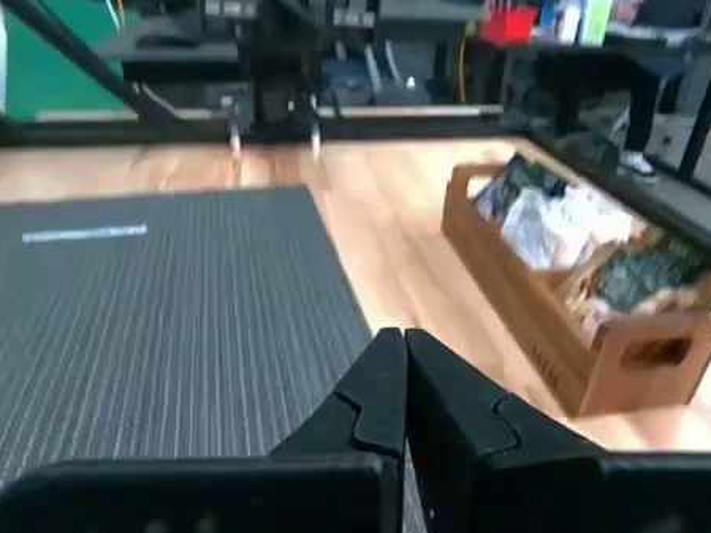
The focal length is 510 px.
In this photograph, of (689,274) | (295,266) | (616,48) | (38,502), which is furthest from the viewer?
(616,48)

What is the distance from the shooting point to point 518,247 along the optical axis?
35.6cm

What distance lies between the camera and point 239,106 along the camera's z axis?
0.668m

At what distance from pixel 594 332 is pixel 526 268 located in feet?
0.206

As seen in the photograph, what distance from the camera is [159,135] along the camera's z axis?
0.652 metres

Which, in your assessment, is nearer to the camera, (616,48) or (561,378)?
(561,378)

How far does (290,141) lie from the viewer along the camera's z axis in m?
0.676

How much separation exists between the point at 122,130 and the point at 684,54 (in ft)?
7.775

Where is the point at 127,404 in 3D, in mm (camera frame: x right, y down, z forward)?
(-124, 75, 281)

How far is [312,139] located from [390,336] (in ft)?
1.915

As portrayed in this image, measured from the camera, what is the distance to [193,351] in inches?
12.58

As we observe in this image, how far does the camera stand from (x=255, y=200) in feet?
1.686

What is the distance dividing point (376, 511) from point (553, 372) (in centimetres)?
28.8

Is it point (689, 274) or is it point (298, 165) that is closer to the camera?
point (689, 274)

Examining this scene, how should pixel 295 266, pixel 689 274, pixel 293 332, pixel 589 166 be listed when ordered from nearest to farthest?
pixel 689 274
pixel 293 332
pixel 295 266
pixel 589 166

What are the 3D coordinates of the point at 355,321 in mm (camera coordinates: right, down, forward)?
(0, 38, 351)

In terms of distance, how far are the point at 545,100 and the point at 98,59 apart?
2.340m

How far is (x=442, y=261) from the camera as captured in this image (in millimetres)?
424

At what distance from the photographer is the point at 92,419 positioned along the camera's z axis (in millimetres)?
271

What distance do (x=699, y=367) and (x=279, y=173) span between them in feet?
1.442

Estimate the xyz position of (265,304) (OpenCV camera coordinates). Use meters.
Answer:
(-0.064, 0.027, 0.364)

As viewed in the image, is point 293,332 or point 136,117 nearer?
point 293,332

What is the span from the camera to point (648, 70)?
2261 millimetres
